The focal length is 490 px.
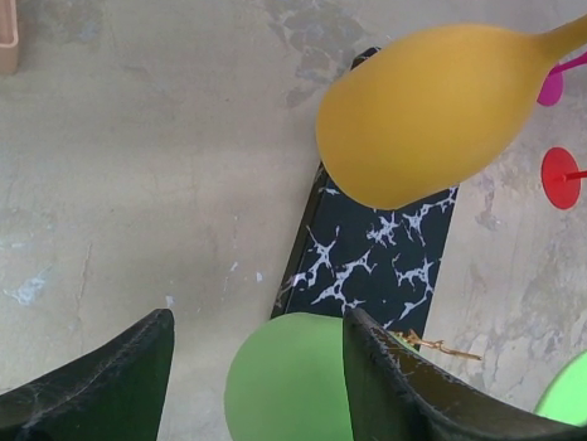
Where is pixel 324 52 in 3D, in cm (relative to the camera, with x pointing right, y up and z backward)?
(2.6, 14.5, -42.8)

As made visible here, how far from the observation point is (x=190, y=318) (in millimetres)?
343

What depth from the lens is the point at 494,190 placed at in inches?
20.61

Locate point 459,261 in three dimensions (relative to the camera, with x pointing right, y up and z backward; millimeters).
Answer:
(164, -41, -486)

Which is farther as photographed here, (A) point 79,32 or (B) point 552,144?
(B) point 552,144

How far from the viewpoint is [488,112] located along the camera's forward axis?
0.202 m

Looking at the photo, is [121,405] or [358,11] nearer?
[121,405]

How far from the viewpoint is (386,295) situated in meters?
0.409

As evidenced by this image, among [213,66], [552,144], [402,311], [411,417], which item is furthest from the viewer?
[552,144]

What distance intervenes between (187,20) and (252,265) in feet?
0.619

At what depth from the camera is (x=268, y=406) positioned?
0.204 m

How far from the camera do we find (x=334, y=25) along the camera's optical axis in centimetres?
43.7

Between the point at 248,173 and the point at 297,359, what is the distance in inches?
7.85

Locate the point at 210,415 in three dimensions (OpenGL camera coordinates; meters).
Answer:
(-0.059, -0.139, -0.343)

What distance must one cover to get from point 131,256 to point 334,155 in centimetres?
15.9

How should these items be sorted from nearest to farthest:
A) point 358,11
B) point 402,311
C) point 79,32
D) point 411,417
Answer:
point 411,417 < point 79,32 < point 402,311 < point 358,11

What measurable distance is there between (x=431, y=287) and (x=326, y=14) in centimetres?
25.8

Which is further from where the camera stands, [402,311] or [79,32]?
[402,311]

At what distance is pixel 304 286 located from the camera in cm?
37.1

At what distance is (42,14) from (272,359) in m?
0.267

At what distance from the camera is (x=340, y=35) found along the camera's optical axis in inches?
17.30

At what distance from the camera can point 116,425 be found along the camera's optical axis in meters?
0.092
